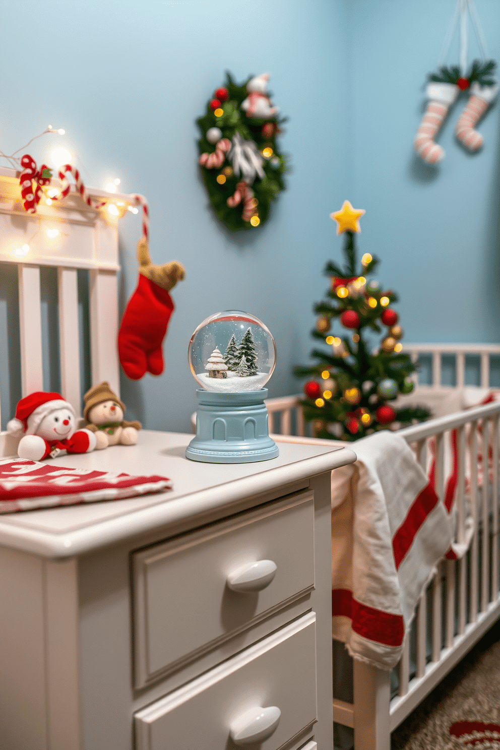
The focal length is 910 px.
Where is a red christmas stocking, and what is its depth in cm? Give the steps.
Position in the image: (147, 316)
Opposite edges: (135, 379), (146, 240)
Apparent size = √((146 − 135)² + (379 − 240)²) = 139 px
True size ≈ 19.7 cm
Depth = focal length × true size / apparent size = 910 × 19.7 / 139 = 129.0 cm
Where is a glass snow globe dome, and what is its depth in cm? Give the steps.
Position in the image: (232, 353)
Opposite edges: (187, 354), (275, 352)
Apparent size = √((275 − 187)² + (354 − 352)²) = 88 px
True size ≈ 10.3 cm
Depth = focal length × true size / apparent size = 910 × 10.3 / 88 = 106.5 cm
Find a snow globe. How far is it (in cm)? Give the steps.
Position in the image: (231, 389)
Opposite edges: (231, 462), (232, 310)
Apparent size = √((232 − 231)² + (462 − 310)²) = 152 px
True size ≈ 17.8 cm
Depth = focal length × true size / apparent size = 910 × 17.8 / 152 = 106.6 cm
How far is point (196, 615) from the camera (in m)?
0.90
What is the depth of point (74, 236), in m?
1.21
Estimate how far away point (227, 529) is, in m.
0.94
